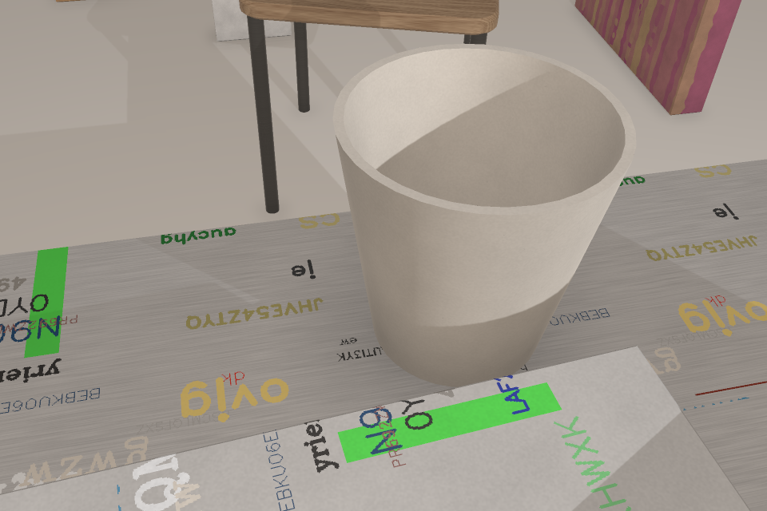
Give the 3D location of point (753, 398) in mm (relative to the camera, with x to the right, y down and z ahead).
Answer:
(123, 47, 260)

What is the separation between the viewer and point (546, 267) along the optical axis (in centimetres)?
21.5

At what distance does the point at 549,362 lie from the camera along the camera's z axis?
0.269 m

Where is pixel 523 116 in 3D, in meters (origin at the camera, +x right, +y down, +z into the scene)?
(0.046, -0.046, 0.259)

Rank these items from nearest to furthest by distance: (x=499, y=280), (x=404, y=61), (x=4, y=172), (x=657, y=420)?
(x=657, y=420), (x=499, y=280), (x=404, y=61), (x=4, y=172)

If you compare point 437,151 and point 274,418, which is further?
point 437,151

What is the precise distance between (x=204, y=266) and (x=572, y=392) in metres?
0.168

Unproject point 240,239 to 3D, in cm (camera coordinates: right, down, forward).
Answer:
(-5.7, -0.6, 31.0)

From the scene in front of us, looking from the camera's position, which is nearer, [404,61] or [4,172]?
[404,61]

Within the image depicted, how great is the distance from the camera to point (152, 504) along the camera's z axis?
15.2 centimetres

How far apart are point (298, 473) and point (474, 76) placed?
0.492 feet

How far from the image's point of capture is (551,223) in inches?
7.79

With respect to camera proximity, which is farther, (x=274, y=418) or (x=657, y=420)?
(x=274, y=418)

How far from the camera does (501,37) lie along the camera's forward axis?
2.190 m

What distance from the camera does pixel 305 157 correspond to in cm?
175.8

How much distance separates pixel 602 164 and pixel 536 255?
0.146ft

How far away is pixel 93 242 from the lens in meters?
1.538

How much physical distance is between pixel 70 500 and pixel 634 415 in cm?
11.7

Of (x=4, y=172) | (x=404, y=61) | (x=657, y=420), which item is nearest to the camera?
(x=657, y=420)

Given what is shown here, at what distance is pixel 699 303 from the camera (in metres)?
0.291

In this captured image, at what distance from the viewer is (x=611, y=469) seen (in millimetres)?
160

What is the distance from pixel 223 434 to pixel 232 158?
5.105 ft

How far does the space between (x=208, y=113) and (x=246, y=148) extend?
0.174 m
